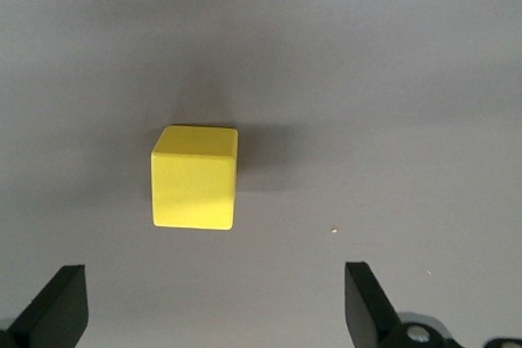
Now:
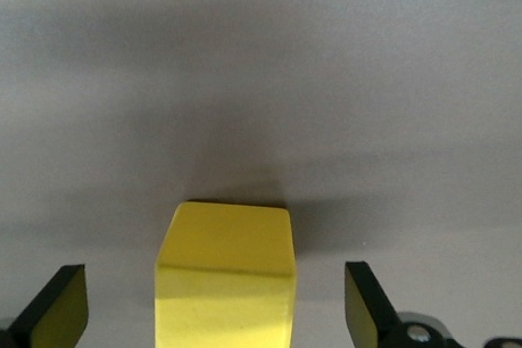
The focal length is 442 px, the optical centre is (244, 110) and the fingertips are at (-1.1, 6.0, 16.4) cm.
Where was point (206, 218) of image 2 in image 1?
[183, 134]
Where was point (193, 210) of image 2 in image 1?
[175, 130]
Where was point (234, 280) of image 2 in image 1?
[198, 161]
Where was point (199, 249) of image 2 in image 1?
[178, 147]
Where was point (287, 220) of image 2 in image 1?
[236, 134]
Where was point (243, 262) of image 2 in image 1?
[205, 153]
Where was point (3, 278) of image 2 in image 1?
[54, 176]
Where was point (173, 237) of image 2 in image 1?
[162, 142]
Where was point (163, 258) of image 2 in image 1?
[157, 150]
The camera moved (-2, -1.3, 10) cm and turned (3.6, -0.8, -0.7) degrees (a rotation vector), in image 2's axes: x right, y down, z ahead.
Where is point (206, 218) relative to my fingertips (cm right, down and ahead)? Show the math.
In image 1: (183, 134)
Lens distortion: small
Without the rotation = (183, 134) rotated by (-3.6, 0.8, 0.7) degrees = (189, 161)
Disparity in y = 161 − 218 = -57 px
Pixels from centre = 161 − 110 = 51 px
Depth = (focal length × move down − pixels from centre × move ahead) ÷ disparity = (442 × (-1.3) − 51 × 10) ÷ (-57) = (-574.6 − 510) ÷ (-57) = -1084.6 ÷ (-57) = 19.0 cm
Right of the camera = (x − centre x) × depth ÷ focal length = (206 − 244) × 19.0 ÷ 442 = -1.6 cm
Down from the camera = (y − centre y) × depth ÷ focal length = (218 − 110) × 19.0 ÷ 442 = 4.6 cm
Offset = (right, down, depth) − fingertips = (-1.6, 4.6, 19.0) − (-1.1, 6.0, 16.4) = (-0.5, -1.4, 2.6) cm
Would the fingertips close on that exact spot? no
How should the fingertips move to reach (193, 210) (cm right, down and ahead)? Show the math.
In image 1: (175, 130)
Lens distortion: small
Without the rotation = (175, 130) rotated by (-3.6, 0.8, 0.7) degrees = (181, 157)
Disparity in y = 157 − 210 = -53 px
Pixels from centre = 157 − 110 = 47 px
Depth = (focal length × move down − pixels from centre × move ahead) ÷ disparity = (442 × (-1.3) − 47 × 10) ÷ (-53) = (-574.6 − 470) ÷ (-53) = -1044.6 ÷ (-53) = 19.7 cm
Right of the camera = (x − centre x) × depth ÷ focal length = (193 − 244) × 19.7 ÷ 442 = -2.3 cm
Down from the camera = (y − centre y) × depth ÷ focal length = (210 − 110) × 19.7 ÷ 442 = 4.5 cm
Offset = (right, down, depth) − fingertips = (-2.3, 4.5, 19.7) − (-1.1, 6.0, 16.4) = (-1.2, -1.5, 3.3) cm
Would the fingertips close on that exact spot? no
